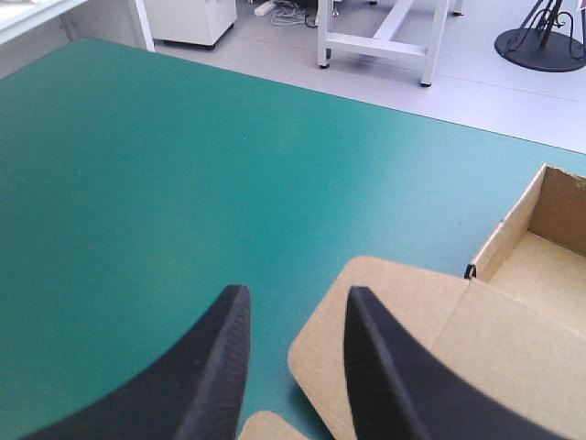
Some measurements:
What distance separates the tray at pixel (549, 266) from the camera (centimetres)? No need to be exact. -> 50
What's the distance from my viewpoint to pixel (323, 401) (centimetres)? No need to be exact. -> 40
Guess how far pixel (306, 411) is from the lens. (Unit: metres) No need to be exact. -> 0.40
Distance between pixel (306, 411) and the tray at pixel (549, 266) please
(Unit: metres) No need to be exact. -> 0.31
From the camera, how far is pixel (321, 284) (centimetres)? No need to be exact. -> 50
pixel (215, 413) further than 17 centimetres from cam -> no
